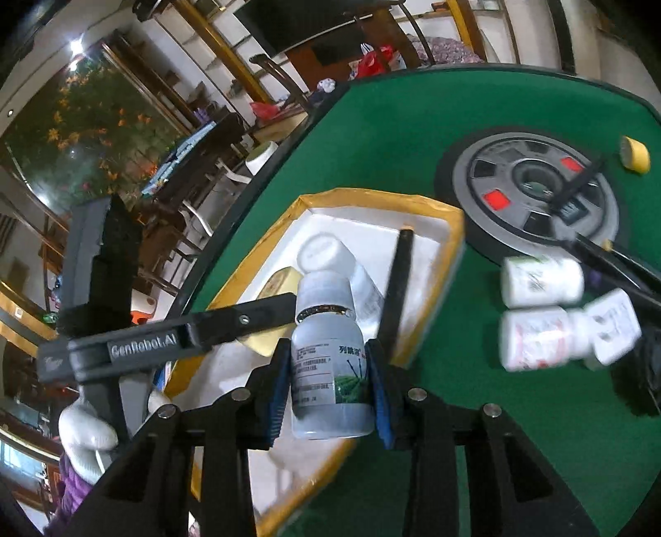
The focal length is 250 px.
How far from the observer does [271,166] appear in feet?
1.411

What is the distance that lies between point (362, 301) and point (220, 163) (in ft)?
6.412

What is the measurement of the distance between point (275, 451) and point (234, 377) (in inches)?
3.32

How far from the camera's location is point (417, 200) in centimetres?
17.8

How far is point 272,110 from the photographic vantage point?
2.112m

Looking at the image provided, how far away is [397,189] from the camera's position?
0.256 meters

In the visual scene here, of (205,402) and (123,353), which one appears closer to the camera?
(123,353)

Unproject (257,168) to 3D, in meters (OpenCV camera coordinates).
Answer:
(-0.510, -0.775, 1.627)

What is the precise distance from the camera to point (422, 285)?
0.604ft

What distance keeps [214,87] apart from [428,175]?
3.233 meters

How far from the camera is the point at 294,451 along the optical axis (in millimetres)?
160

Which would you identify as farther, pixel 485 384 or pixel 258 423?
pixel 485 384

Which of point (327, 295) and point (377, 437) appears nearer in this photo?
point (327, 295)

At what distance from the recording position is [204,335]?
100 millimetres

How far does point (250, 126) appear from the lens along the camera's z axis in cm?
243.8

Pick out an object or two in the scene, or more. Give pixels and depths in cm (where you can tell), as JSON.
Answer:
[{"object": "white plug adapter", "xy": [612, 326]}, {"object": "small yellow tape roll", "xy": [634, 154]}, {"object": "slim black bar", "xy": [397, 289], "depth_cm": 18.6}]

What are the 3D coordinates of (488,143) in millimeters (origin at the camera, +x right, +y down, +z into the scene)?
(189, -160, 226)

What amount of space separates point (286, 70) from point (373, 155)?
2.521 m
